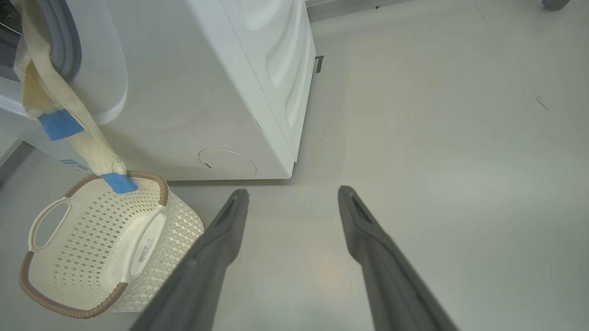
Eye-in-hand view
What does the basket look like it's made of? It looks like it's made of plastic.
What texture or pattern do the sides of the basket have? Rows of small holes
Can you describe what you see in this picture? A white front-loading machine stands on a grey floor with a cream basket in front of it, and a strip of cream material with blue patches hangs from the machine down to the basket.
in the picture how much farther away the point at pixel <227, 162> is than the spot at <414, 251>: 8.2 cm
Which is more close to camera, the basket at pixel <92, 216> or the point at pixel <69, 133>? the point at pixel <69, 133>
